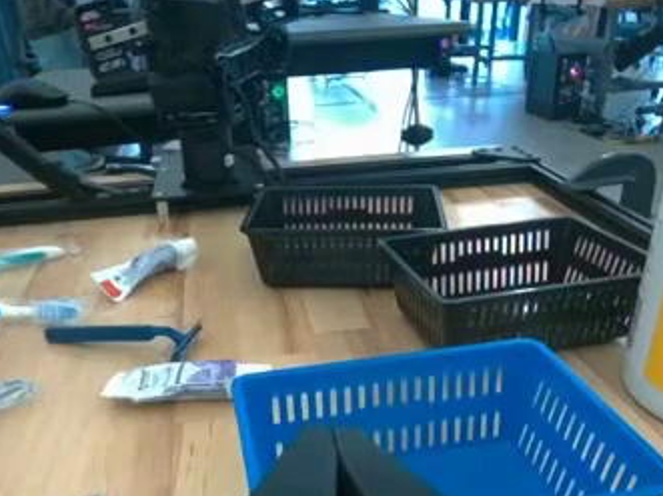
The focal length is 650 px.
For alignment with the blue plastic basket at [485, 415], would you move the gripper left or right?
Right, no doubt.
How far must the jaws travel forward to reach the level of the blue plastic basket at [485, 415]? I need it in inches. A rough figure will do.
Estimated 8 in.
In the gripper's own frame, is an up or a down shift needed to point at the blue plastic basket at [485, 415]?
Move down.
